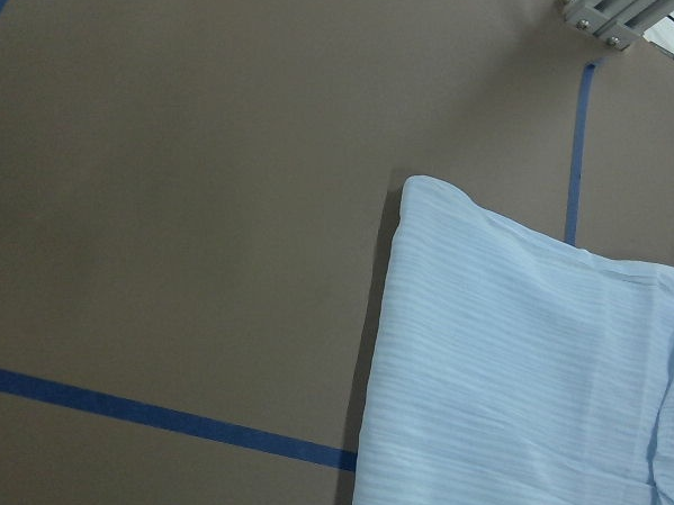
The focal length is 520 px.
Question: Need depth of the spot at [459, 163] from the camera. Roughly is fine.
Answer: 37 centimeters.

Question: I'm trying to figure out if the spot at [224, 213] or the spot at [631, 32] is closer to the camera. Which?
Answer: The spot at [224, 213].

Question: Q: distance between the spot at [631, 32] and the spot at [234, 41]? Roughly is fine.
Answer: 33 centimeters.

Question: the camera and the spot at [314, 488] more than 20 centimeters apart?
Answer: Yep.

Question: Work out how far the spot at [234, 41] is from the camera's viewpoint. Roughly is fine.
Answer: 33 centimeters.

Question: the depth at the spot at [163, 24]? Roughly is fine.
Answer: 32 centimeters.

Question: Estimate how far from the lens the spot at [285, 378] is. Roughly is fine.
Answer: 29 centimeters.

